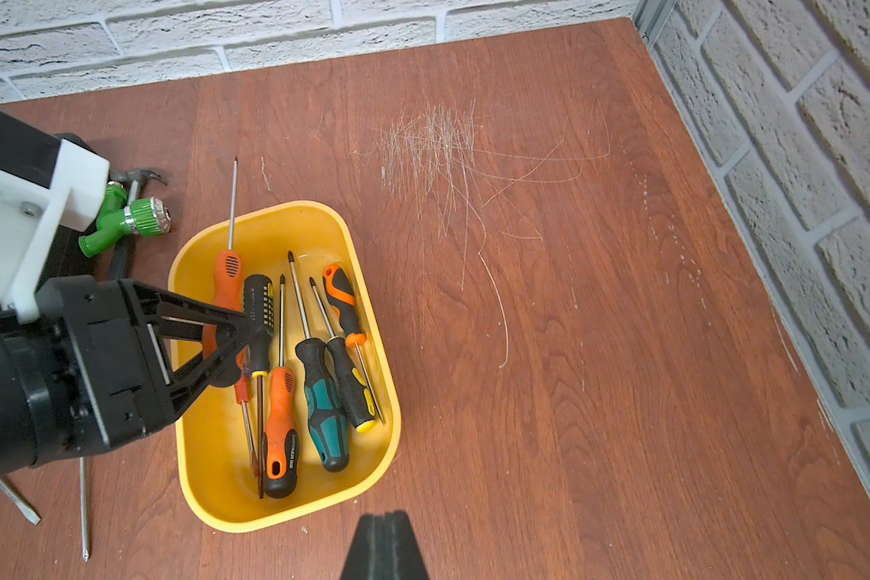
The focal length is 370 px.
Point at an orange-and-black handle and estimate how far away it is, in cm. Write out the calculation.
Position in the image: (335, 279)
Edge pixels: (328, 266), (361, 344)
Span in pixels = sqrt((361 - 328)**2 + (344 - 266)**2) = 85 px
Physical span ~ 8.2 cm
Distance from the camera = focal length * physical span / span in pixels = 370 * 8.2 / 85 = 35.7 cm
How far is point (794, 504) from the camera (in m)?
0.30
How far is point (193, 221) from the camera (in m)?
0.43
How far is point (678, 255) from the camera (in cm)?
37.9
